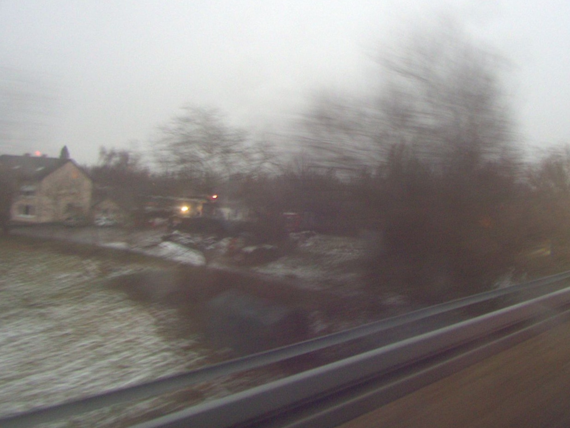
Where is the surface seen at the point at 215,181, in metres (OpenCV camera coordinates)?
(-5.44, -2.47, 36.35)

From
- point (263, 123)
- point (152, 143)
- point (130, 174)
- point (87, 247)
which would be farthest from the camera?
point (87, 247)

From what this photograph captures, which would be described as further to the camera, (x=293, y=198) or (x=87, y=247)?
(x=87, y=247)

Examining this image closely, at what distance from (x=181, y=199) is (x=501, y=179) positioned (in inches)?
998

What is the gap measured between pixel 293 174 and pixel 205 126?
2663 centimetres

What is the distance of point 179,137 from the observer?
32042 millimetres

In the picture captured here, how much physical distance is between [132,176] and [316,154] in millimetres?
31447

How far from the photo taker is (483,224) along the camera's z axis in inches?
373

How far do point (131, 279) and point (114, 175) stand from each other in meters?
8.43

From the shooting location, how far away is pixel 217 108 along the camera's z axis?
34364 millimetres

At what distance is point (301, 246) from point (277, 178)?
4.82 ft

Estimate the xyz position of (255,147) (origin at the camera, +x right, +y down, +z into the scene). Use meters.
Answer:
(-0.59, -1.32, 9.40)

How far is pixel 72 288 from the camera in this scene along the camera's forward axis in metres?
33.4

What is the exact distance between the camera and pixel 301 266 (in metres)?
9.07

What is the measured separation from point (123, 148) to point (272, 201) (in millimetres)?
31135

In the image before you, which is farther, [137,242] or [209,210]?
[137,242]

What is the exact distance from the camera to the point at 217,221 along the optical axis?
38.9 metres

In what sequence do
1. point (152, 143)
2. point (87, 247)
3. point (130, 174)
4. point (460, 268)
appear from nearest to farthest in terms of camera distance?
point (460, 268), point (130, 174), point (152, 143), point (87, 247)

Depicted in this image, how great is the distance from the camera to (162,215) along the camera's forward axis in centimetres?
3462

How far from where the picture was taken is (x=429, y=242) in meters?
8.66

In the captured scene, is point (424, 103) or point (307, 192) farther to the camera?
point (424, 103)

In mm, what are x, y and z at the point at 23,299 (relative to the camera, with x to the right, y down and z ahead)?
(-15864, 4981, 29026)

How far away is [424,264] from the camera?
775 cm
